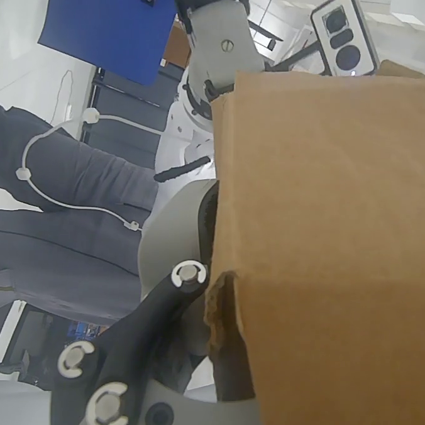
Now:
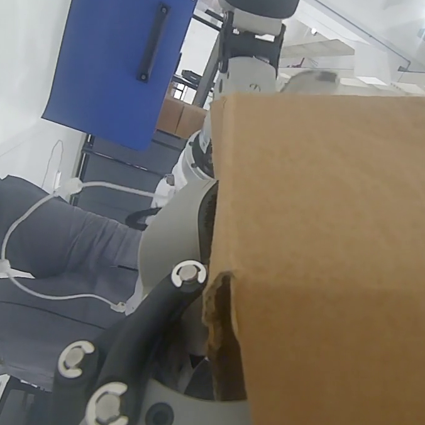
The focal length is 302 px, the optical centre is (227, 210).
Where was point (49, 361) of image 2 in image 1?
[59, 291]
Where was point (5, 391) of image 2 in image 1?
[24, 312]
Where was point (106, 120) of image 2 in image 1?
[108, 48]
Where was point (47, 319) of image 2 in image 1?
[55, 251]
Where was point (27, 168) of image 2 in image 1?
[37, 100]
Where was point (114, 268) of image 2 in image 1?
[120, 205]
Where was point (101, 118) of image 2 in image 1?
[103, 46]
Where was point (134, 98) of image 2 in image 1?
[138, 23]
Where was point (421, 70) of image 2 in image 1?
out of view
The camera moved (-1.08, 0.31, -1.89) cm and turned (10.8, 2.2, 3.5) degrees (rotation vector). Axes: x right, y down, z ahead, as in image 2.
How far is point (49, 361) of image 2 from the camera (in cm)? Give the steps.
Same point in image 1: (59, 291)
Lens distortion: too large to triangulate
Estimated depth ≈ 64.1 cm
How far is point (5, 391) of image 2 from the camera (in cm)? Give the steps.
Same point in image 1: (24, 312)
Lens distortion: too large to triangulate
Estimated depth ≈ 177.3 cm
